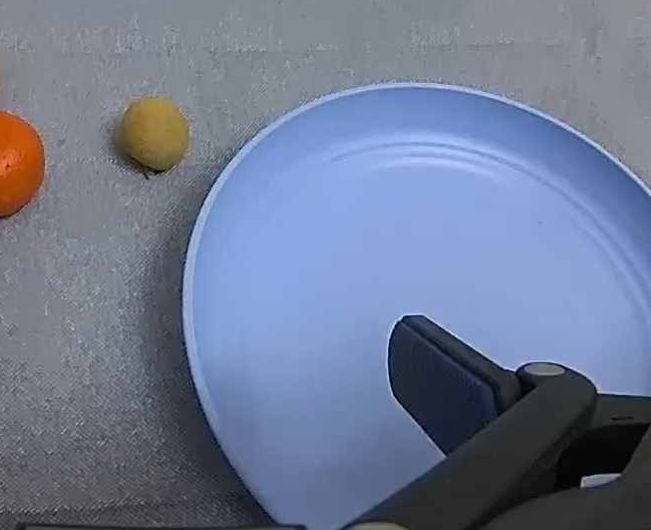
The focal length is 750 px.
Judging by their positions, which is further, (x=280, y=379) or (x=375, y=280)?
(x=375, y=280)

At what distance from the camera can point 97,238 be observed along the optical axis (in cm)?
25.4

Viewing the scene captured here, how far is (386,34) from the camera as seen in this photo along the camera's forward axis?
350mm

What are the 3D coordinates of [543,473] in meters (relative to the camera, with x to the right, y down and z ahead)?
(0.027, 0.025, 0.085)

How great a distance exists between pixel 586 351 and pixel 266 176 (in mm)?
138

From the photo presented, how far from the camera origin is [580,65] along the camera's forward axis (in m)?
0.368

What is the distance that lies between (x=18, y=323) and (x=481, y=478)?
19.0 cm

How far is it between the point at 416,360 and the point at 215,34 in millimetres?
231

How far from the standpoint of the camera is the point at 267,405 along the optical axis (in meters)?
0.229

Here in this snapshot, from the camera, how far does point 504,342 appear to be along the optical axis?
0.866ft

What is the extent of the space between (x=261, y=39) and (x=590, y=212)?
167 mm

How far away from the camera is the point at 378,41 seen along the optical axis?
345 millimetres

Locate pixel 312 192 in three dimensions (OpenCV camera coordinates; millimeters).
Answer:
(-5, -27, 275)

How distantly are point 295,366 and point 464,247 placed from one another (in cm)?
8.4

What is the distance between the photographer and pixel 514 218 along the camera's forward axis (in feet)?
0.964

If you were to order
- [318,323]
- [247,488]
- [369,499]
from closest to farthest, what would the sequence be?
[247,488]
[369,499]
[318,323]

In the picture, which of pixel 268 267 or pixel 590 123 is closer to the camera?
pixel 268 267

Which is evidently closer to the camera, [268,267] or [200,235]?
[200,235]

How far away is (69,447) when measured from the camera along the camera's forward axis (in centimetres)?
21.1

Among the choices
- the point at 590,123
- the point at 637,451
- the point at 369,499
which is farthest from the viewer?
the point at 590,123

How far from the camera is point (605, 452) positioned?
9.7 centimetres

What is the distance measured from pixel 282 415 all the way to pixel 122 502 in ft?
0.183

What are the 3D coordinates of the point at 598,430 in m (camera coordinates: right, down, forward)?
(0.038, 0.023, 0.096)
